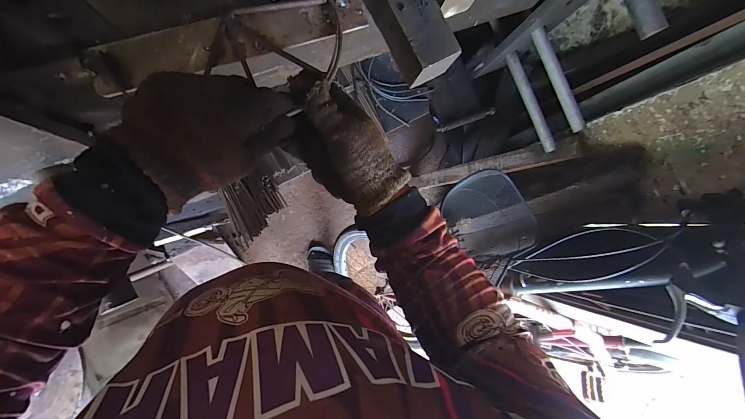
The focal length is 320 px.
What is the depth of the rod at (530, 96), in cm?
78.3
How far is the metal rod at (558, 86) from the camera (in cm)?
69.1
